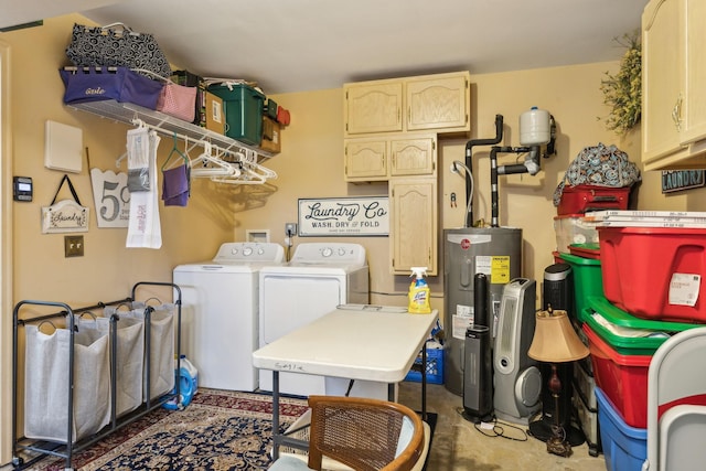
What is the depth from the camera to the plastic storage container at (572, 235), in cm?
277.1
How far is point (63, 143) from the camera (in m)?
2.35
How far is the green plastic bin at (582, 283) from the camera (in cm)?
230.9
